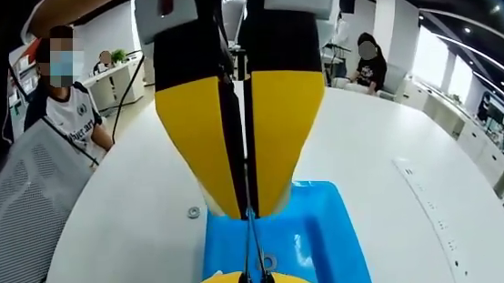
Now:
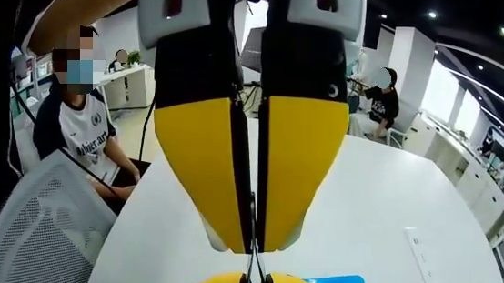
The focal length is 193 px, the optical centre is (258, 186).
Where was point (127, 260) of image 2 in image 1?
[96, 204]
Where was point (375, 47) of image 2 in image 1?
[352, 11]
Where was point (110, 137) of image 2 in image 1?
[97, 125]
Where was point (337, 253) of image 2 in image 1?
[311, 176]
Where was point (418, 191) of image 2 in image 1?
[407, 131]
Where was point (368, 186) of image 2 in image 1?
[347, 123]
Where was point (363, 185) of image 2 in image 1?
[341, 121]
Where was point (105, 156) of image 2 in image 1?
[93, 143]
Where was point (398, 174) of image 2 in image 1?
[383, 116]
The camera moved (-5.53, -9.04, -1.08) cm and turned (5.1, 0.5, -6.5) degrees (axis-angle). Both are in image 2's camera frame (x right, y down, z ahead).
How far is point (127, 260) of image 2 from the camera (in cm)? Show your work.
Same point in image 1: (96, 204)
Lens distortion: too large to triangulate
Depth ≈ 21.9 cm
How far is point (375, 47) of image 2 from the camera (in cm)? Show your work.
Same point in image 1: (352, 11)
Lens distortion: too large to triangulate
Depth ≈ 106.2 cm
